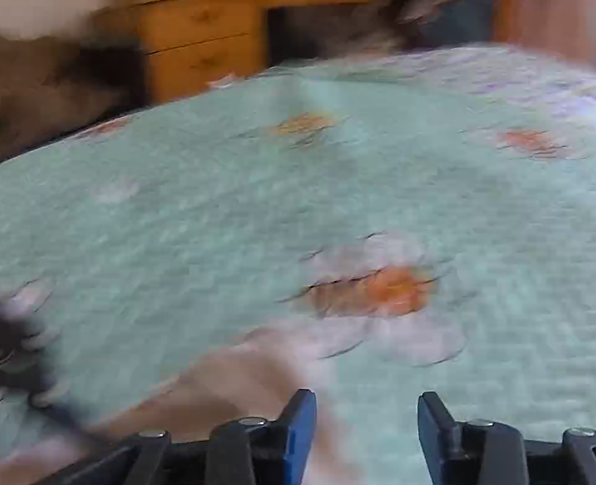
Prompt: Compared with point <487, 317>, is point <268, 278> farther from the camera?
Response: Yes

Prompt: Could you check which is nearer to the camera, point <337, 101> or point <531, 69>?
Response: Looks like point <337, 101>.

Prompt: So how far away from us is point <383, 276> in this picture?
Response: About 30 centimetres.

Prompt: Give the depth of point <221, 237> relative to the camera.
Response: It's about 36 centimetres away.

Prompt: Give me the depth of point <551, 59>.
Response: Around 101 centimetres.

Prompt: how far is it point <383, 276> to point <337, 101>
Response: I get 38 centimetres.

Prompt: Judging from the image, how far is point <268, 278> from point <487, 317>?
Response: It's about 14 centimetres.

